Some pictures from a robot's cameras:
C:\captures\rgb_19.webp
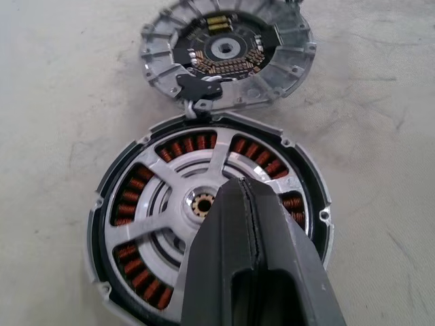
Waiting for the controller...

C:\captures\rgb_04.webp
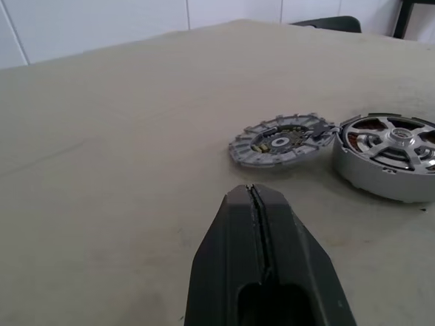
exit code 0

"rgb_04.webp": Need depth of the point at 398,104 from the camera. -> About 0.327 m.
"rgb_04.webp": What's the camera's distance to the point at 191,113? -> About 0.329 m.
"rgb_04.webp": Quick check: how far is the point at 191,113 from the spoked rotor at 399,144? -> About 0.208 m.
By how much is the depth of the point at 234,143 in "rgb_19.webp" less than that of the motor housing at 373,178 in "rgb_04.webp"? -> 0.069 m.
